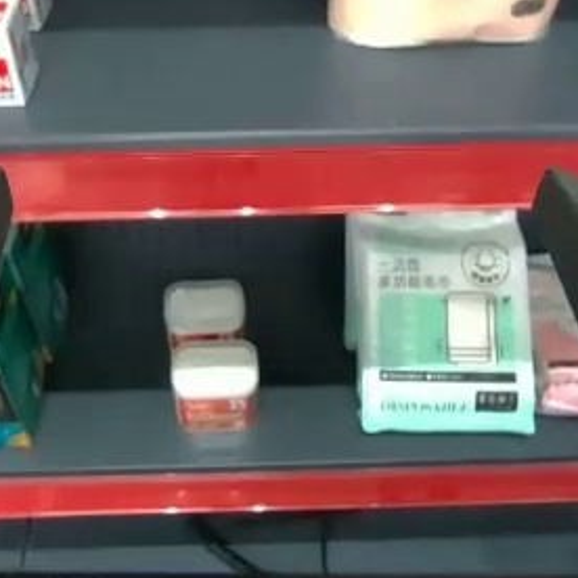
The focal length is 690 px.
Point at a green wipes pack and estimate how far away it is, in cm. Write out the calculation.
Position in the image: (438, 283)
Edge pixels: (348, 322), (528, 322)
Size in pixels = 528 − 348 = 180 px
True size ≈ 18.3 cm
Distance from the camera = focal length × true size ÷ size in pixels = 690 × 18.3 ÷ 180 = 70.2 cm
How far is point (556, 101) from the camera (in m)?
0.418
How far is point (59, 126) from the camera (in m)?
0.412
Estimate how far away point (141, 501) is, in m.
0.713
